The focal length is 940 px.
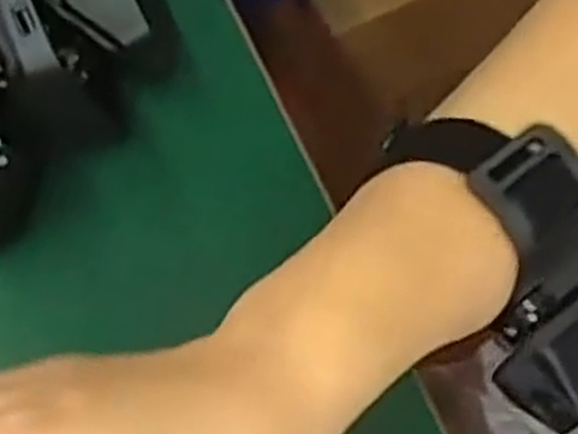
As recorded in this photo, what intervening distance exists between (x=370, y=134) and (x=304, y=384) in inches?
21.60

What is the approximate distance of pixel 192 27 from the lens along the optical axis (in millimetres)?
379

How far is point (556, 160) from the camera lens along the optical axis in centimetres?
28.8

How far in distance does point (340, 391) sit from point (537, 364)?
0.222 ft

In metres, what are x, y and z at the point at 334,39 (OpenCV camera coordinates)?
(0.037, -0.145, 0.759)

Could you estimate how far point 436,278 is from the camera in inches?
10.68

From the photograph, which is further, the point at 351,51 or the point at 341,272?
the point at 351,51

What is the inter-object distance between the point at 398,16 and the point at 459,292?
512mm

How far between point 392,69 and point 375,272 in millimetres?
531

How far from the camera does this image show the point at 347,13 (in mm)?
763

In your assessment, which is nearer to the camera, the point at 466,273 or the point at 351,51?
the point at 466,273

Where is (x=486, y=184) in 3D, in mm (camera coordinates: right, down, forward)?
(58, -10, 282)

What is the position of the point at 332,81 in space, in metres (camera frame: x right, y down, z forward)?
(0.035, -0.112, 0.768)

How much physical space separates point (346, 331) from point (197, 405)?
0.045 meters

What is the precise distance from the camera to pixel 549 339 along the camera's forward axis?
287 millimetres

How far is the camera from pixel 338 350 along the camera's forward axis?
25.5cm

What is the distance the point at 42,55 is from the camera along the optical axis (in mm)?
294

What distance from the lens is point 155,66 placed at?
366 mm

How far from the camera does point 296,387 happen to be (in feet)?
0.822
